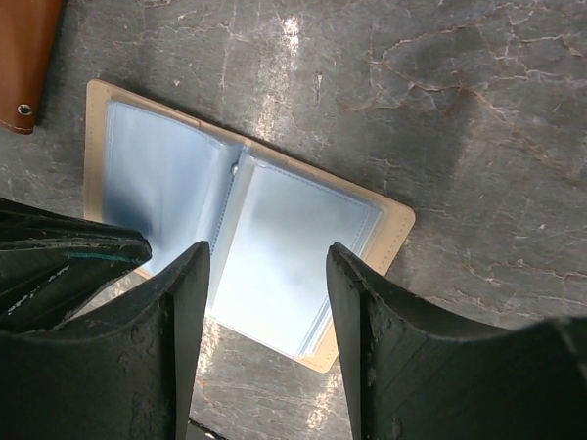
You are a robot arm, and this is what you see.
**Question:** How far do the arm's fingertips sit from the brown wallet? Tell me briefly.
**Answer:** 6.3 inches.

